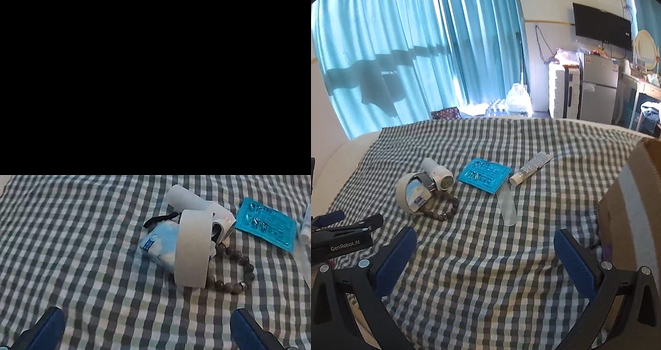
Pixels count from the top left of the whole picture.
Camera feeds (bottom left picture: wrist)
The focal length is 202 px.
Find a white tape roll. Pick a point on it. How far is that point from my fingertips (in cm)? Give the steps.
Where the fingertips would meet: pixel (146, 304), depth ~ 13.1 cm
White tape roll: pixel (194, 251), depth ~ 17.5 cm
Forward = object depth - fingertip depth = 17.5 - 13.1 = 4.4 cm
Right of the fingertips ~ 4.2 cm
Down from the fingertips ~ -3.5 cm
Straight-line distance = sqrt(forward**2 + right**2 + down**2) = sqrt(4.4**2 + 4.2**2 + (-3.5)**2) = 7.0 cm
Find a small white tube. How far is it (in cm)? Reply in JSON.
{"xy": [308, 226], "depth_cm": 23.8}
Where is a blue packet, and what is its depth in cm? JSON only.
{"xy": [266, 224], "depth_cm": 25.0}
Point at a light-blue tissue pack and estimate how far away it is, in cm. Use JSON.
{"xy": [159, 241], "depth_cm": 22.2}
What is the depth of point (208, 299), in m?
0.210
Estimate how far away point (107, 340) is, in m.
0.187
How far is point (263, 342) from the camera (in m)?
0.072
